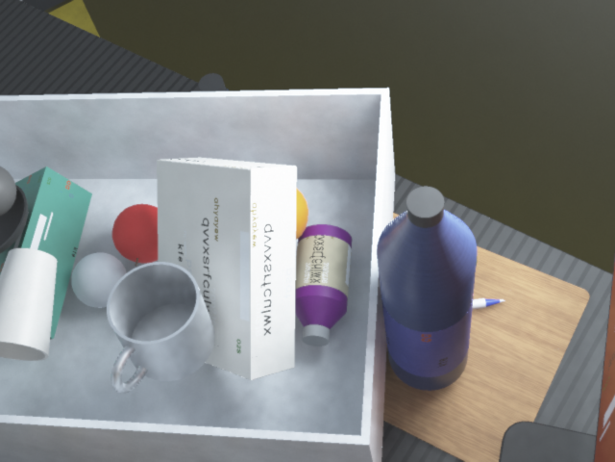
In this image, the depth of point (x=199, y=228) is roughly eighty-six centimetres.
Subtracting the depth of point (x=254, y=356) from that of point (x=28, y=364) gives sixteen centimetres.
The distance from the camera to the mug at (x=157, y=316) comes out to eighty-seven centimetres.
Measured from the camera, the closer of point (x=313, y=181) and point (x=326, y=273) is point (x=326, y=273).
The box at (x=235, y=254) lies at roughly eighty-two centimetres from the camera.
